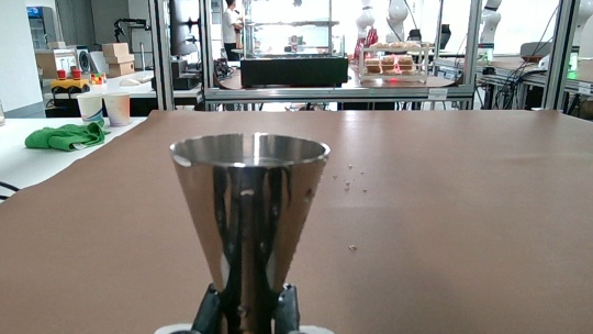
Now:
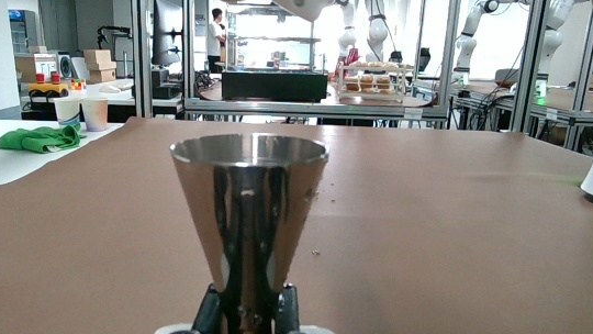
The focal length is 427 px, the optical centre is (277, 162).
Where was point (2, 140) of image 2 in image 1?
[29, 139]
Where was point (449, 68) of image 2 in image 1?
[474, 45]
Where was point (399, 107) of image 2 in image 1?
[422, 88]
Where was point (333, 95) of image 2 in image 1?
[353, 78]
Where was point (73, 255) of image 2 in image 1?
[107, 257]
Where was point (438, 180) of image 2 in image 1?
[472, 165]
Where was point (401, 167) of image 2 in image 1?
[432, 152]
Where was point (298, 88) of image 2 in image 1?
[317, 73]
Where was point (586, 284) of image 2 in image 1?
out of view
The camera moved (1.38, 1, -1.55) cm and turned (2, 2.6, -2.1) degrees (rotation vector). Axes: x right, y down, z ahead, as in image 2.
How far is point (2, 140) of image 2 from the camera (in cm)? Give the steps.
Same point in image 1: (29, 139)
Lens distortion: small
Without the rotation = (29, 139) rotated by (-2, -2.6, 2.1) degrees = (4, 144)
Disparity in y = 144 - 140 = 4 px, too small to triangulate
Depth by eye ~ 93.9 cm
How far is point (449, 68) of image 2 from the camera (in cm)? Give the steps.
Same point in image 1: (474, 45)
Lens distortion: small
Without the rotation = (474, 45) rotated by (-2, -2.6, 2.1) degrees = (453, 70)
Disparity in x = 453 - 449 = 4 px, too small to triangulate
Depth by eye ~ 189.4 cm
